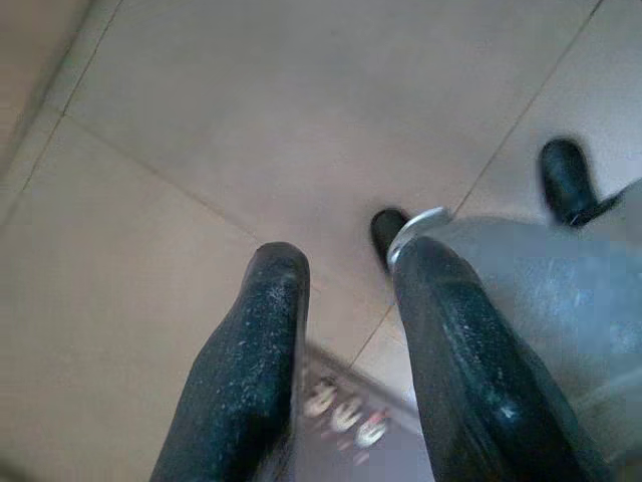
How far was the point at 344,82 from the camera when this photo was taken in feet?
1.888

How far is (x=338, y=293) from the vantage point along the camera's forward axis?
0.630 m

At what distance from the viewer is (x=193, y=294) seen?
0.642 m

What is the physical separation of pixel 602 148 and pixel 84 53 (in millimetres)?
767

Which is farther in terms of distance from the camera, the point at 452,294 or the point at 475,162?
the point at 475,162

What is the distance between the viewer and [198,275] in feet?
2.089

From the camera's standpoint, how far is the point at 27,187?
632mm

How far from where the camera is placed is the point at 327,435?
2.171 feet

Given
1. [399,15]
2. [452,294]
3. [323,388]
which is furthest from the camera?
[323,388]

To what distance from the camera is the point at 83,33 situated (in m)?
0.566

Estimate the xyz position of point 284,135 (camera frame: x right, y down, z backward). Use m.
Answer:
(-0.060, -0.151, -0.592)

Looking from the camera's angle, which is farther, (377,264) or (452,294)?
(377,264)

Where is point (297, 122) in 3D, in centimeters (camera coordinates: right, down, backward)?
(-4.0, -16.9, -58.8)

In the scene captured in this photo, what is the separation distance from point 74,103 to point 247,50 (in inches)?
11.00

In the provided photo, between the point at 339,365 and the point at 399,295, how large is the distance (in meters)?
0.576

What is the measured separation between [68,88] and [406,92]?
0.499m

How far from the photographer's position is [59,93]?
1.936 feet

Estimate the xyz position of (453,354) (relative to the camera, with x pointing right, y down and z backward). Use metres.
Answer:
(0.020, 0.018, -0.064)

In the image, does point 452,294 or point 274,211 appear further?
point 274,211

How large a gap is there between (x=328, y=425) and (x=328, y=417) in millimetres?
14

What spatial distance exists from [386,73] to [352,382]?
46.9 centimetres

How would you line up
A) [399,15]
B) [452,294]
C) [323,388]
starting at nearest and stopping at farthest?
[452,294], [399,15], [323,388]

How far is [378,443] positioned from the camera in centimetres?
66.2
